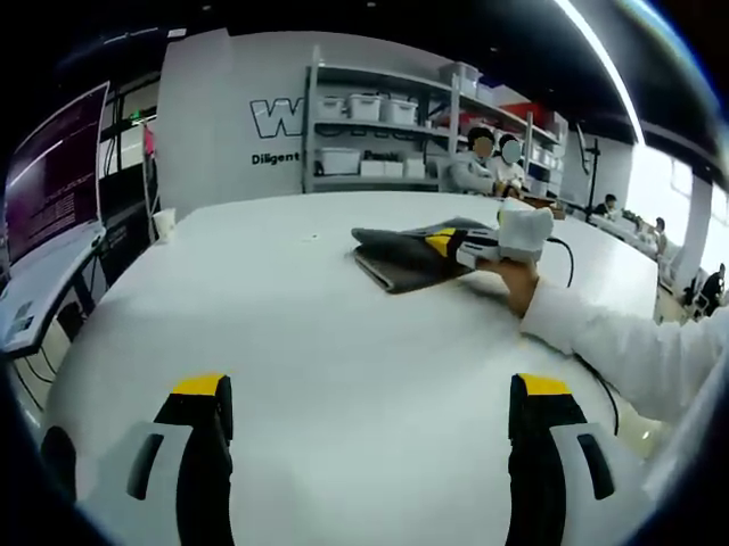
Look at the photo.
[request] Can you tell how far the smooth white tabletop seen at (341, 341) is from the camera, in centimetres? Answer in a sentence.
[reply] The scene depth at the smooth white tabletop seen at (341, 341) is 24.9 centimeters.
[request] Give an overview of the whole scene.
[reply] A wide-angle view looks across a large white table in a workshop-like room, with a gripper's two yellow-tipped jaws in the foreground. On the right, a white-sleeved arm holds a similar gripping device over a dark grey folded cloth. Behind the table are shelves of white bins, wall lettering and several people.
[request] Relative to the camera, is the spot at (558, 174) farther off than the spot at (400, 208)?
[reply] Yes.
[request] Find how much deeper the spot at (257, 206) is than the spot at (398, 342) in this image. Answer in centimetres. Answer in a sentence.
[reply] Subtracting the depth of the spot at (398, 342) from that of the spot at (257, 206) gives 58.9 centimeters.
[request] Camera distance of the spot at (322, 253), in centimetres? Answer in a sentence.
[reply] The spot at (322, 253) has a depth from the camera of 45.5 centimeters.
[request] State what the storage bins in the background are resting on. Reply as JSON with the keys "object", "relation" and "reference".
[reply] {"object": "storage bins", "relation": "on", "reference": "shelves"}
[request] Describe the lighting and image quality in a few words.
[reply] Brightly lit, soft and slightly blurry, with fisheye distortion and dark corners.
